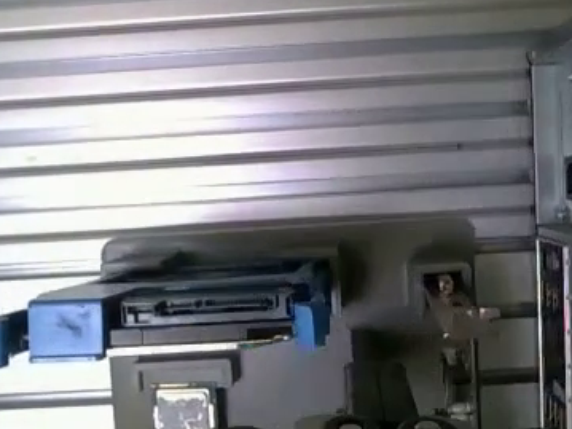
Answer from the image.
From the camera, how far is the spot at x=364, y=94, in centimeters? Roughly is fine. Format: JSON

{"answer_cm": 36}

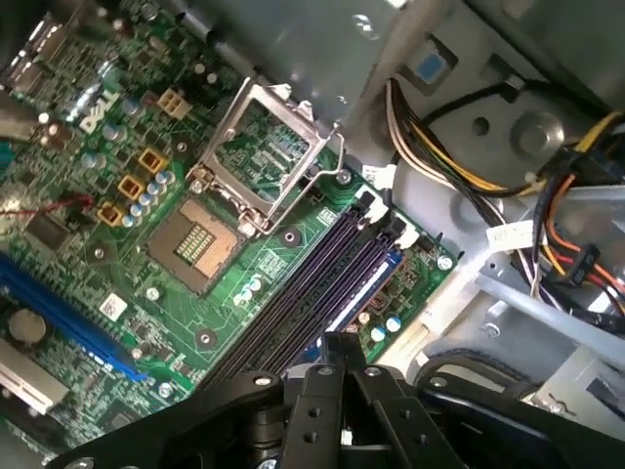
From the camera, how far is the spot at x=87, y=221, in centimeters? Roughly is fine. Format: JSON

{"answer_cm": 21}

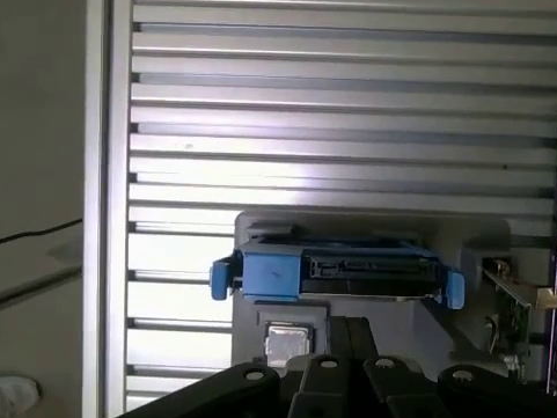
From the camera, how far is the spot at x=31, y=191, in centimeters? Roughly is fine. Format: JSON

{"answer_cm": 123}

